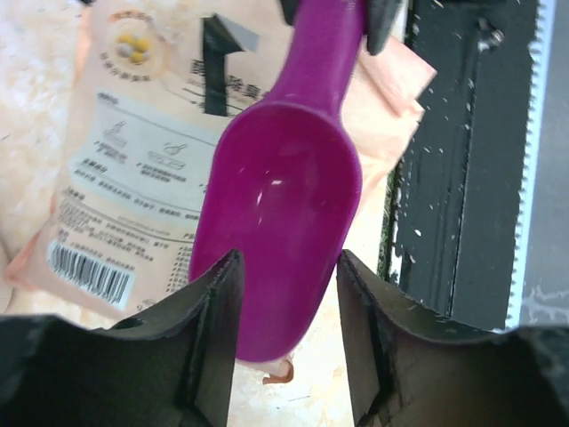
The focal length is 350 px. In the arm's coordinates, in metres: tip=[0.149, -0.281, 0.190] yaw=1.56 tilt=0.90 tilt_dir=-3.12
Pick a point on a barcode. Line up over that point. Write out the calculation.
Barcode: at (108, 282)
Spot straight below the gripper: (291, 258)
Offset right in the picture ≈ -0.141 m
Offset up in the picture ≈ -0.028 m
Picture right, in the arm's axes = (cos(yaw), sin(yaw)) = (cos(1.56), sin(1.56)) = (0.011, 1.000)
Picture up, in the arm's axes = (-sin(yaw), cos(yaw)) = (-1.000, 0.011)
Move = offset right × picture right + offset up × picture up = -0.141 × (0.011, 1.000) + (-0.028) × (-1.000, 0.011) = (0.026, -0.141) m
New position = tip + move = (0.149, -0.281) + (0.026, -0.141) = (0.175, -0.422) m
Distance to move = √(0.026² + (-0.141)²) = 0.143 m
Lined up before moving (within 0.02 m)? 0.143 ≥ 0.02, so no
